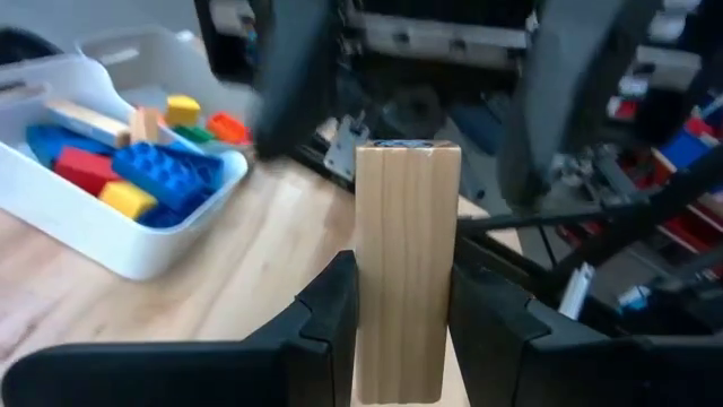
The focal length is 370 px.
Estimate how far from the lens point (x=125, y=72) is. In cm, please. The camera is 44.1 centimeters from point (x=125, y=72).
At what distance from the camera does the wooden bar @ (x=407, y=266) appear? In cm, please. Around 9.3 centimeters.
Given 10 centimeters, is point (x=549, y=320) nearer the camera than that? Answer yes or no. Yes.
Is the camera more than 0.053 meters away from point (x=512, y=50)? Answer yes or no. Yes.
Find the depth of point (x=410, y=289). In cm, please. That's 9.4 centimeters.
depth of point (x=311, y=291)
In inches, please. About 3.1 inches from the camera.
